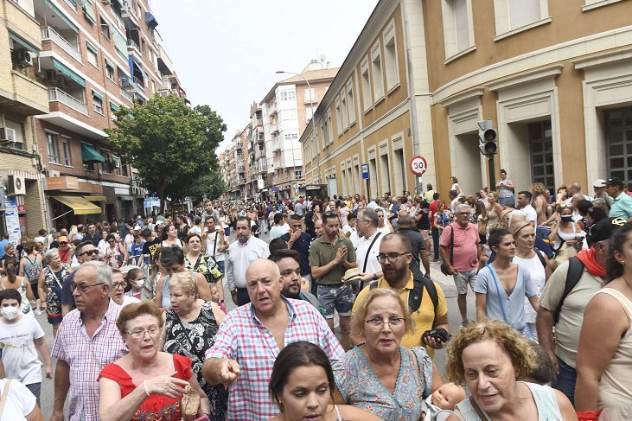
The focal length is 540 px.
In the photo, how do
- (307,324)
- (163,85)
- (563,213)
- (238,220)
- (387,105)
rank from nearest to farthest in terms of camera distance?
(307,324) → (238,220) → (563,213) → (387,105) → (163,85)

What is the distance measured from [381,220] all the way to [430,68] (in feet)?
47.6

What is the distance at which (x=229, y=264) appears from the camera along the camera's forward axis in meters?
8.09

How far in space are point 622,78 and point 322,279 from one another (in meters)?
11.8

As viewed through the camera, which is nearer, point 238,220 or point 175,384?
point 175,384

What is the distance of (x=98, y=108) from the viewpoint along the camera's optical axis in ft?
108

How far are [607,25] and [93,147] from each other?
92.4 ft

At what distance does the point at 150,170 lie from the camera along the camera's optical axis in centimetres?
3552

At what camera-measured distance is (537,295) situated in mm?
4758

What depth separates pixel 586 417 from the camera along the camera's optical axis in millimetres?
2494

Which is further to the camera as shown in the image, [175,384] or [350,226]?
[350,226]

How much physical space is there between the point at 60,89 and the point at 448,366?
29.4 metres

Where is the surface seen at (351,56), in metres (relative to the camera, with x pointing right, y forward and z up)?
(2.03, 32.73, 9.04)

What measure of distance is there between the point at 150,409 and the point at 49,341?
310 inches

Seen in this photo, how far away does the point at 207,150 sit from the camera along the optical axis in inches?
1553

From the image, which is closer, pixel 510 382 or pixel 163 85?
pixel 510 382

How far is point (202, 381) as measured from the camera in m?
3.72

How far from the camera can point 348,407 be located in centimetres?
225

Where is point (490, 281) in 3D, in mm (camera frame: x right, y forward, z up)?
(1462, 4637, -603)

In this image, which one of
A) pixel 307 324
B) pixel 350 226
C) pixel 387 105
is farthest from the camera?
pixel 387 105

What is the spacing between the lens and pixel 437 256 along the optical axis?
15460 mm

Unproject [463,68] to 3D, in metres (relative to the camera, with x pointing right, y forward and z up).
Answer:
(4.95, 18.97, 4.75)

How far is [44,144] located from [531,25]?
21358 millimetres
